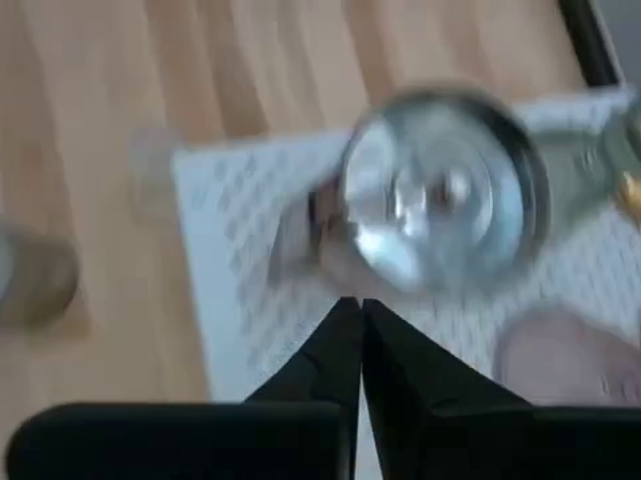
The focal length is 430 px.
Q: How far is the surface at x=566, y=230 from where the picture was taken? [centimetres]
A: around 24.7 cm
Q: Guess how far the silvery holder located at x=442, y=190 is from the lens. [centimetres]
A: around 15.0 cm
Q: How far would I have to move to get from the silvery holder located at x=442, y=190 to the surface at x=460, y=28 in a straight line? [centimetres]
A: around 35.0 cm
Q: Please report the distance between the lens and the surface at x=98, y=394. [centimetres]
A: around 32.5 cm
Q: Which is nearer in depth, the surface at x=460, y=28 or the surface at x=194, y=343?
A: the surface at x=194, y=343
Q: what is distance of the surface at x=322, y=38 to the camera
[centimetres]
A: around 40.5 cm
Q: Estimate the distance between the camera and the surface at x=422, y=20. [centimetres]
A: around 42.1 cm
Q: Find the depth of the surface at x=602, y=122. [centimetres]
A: around 26.1 cm
